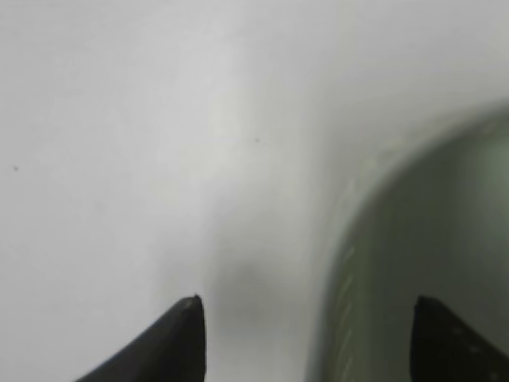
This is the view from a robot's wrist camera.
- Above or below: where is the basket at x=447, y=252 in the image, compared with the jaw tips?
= Above
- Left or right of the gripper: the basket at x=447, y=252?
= right
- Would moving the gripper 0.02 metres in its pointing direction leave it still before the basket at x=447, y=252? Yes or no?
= Yes
